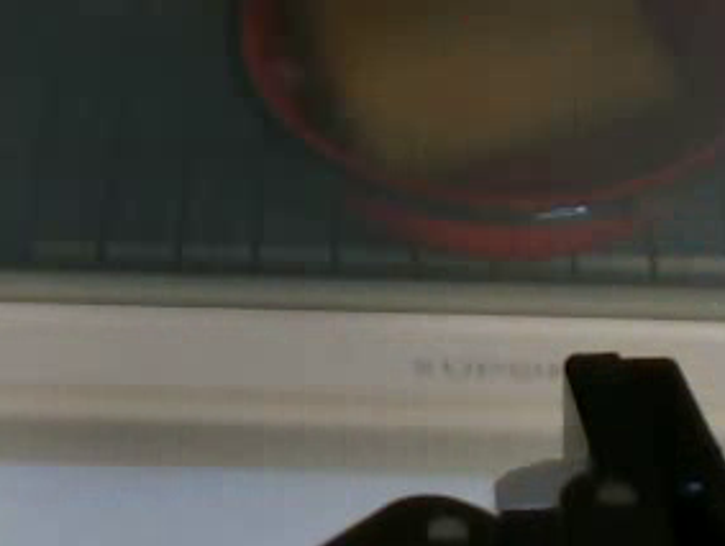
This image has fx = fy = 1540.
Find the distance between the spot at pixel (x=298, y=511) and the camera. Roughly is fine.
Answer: Roughly 46 centimetres
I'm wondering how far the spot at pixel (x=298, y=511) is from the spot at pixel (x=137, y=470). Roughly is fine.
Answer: Roughly 5 centimetres
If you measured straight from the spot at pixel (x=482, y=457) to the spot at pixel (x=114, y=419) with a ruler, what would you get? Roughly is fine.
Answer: Roughly 11 centimetres
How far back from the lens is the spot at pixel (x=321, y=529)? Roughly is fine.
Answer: Roughly 46 centimetres
